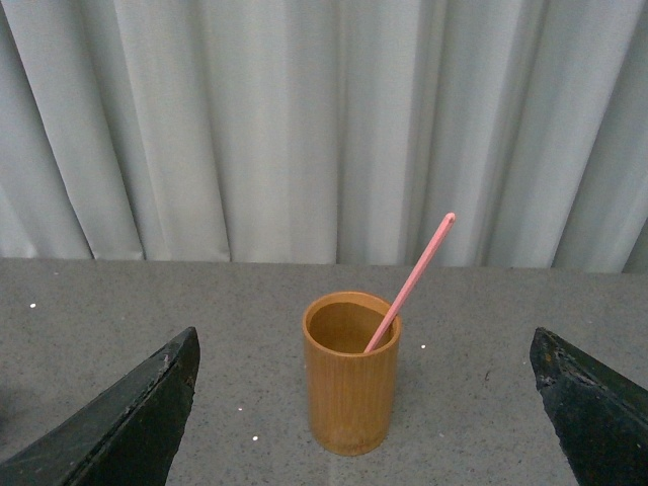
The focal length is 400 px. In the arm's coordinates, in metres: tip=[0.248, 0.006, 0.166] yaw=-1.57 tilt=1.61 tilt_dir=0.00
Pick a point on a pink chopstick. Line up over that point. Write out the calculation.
Pink chopstick: at (441, 232)
Spot straight below the gripper: below the picture
Error right in the picture ≈ 0.075 m
Error up in the picture ≈ 0.185 m
Picture right, in the arm's axes = (cos(yaw), sin(yaw)) = (cos(-1.57), sin(-1.57)) = (0.001, -1.000)
Picture up, in the arm's axes = (-sin(yaw), cos(yaw)) = (1.000, 0.001)
Move = error right × picture right + error up × picture up = 0.075 × (0.001, -1.000) + 0.185 × (1.000, 0.001) = (0.185, -0.075) m
Target = tip + move = (0.248, 0.006) + (0.185, -0.075) = (0.433, -0.069) m
Distance to move = √(0.185² + (-0.075)²) = 0.200 m
Lined up already (within 0.02 m)? 0.200 ≥ 0.02, so no
